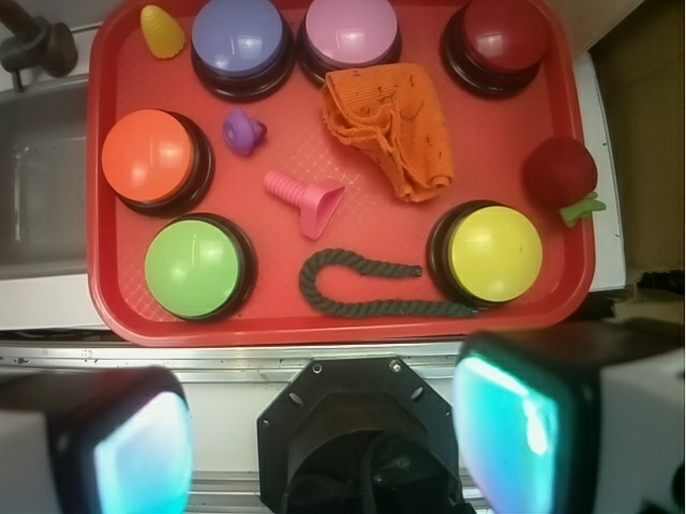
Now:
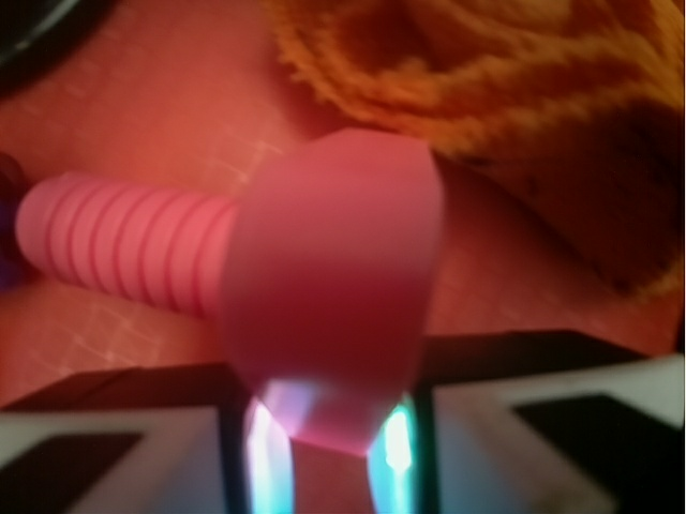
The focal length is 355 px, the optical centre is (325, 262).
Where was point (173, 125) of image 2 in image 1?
[291, 125]
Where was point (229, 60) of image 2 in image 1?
[311, 111]
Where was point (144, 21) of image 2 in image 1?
[290, 94]
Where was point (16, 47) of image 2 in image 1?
[256, 92]
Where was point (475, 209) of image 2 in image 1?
[368, 167]
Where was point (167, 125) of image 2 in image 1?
[290, 124]
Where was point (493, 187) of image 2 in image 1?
[375, 163]
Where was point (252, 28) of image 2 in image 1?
[319, 103]
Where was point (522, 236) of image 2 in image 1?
[380, 178]
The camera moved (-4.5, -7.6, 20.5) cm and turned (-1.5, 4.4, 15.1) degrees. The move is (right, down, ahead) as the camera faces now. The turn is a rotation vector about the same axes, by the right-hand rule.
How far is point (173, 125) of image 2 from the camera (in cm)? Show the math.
Match in image 1: (291, 125)
Lens distortion: small
Without the rotation = (291, 125) rotated by (1.5, -4.4, -15.1) degrees = (226, 130)
Shift in x = 226 − 173 = 53 px
Pixels from centre = 226 − 325 = -99 px
Depth = (focal length × move right − pixels from centre × move ahead) / shift = (355 × (-4.5) − (-99) × 20.5) / 53 = (-1597.5 − (-2029.5)) / 53 = 432 / 53 = 8.2 cm
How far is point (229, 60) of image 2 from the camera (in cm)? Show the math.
Match in image 1: (311, 111)
Lens distortion: small
Without the rotation = (311, 111) rotated by (1.5, -4.4, -15.1) degrees = (242, 111)
Shift in y = 111 − 60 = 51 px
Pixels from centre = 111 − 262 = -151 px
Depth = (focal length × move down − pixels from centre × move ahead) / shift = (355 × (-7.6) − (-151) × 20.5) / 51 = (-2698 − (-3095.5)) / 51 = 397.5 / 51 = 7.8 cm
